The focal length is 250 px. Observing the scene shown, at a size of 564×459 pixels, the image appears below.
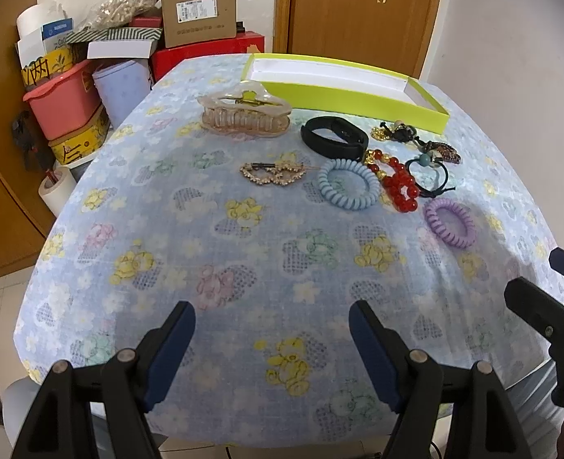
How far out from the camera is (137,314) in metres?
0.12

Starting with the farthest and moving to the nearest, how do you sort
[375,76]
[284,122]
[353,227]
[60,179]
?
[60,179]
[375,76]
[284,122]
[353,227]

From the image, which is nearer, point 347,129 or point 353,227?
point 353,227

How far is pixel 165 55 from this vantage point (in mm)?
617

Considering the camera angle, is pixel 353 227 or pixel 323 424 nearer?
pixel 323 424

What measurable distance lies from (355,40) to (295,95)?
1.03m

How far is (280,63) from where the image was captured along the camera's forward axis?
351 millimetres

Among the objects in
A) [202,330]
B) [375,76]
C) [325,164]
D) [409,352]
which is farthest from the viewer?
[375,76]

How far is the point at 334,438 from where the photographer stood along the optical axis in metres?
0.09

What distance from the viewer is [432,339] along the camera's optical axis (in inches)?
4.88

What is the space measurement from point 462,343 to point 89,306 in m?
0.24

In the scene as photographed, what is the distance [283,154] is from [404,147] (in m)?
0.14

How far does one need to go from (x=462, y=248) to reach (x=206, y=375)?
206 millimetres

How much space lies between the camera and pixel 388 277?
149 millimetres

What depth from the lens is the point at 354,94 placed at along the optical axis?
25.7 centimetres

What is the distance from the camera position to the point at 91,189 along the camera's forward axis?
0.18 meters

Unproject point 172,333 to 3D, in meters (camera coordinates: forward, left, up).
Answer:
(0.081, 0.041, -0.038)

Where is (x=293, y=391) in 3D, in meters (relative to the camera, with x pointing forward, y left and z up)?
(0.104, -0.006, -0.079)

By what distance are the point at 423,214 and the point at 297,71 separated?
31.8 centimetres

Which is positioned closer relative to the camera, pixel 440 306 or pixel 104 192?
pixel 440 306

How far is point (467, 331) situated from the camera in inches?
4.96

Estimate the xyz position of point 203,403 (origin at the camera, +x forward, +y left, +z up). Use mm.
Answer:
(97, 37, -85)

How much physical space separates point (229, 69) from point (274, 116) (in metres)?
0.25
